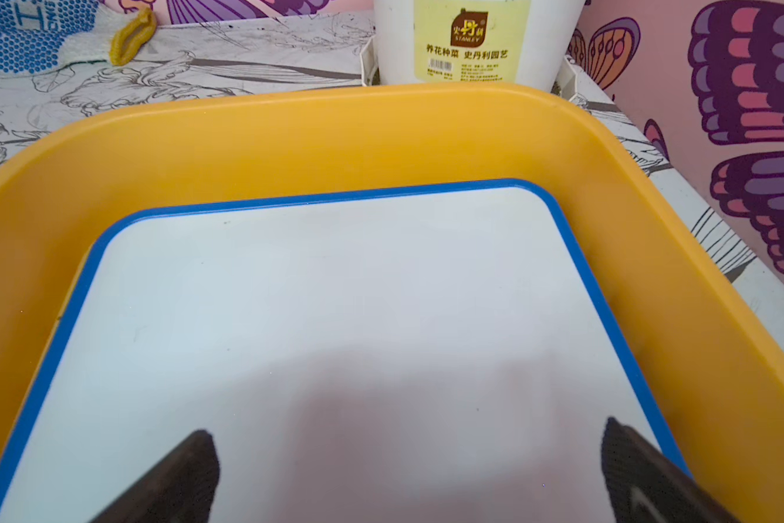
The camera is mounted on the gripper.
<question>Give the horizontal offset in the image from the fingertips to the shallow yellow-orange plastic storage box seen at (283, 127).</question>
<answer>2.4 in to the left</answer>
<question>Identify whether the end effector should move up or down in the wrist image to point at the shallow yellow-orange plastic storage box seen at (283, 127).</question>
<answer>Up</answer>
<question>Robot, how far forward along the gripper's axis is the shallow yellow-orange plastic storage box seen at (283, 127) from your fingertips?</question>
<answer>4.8 in</answer>
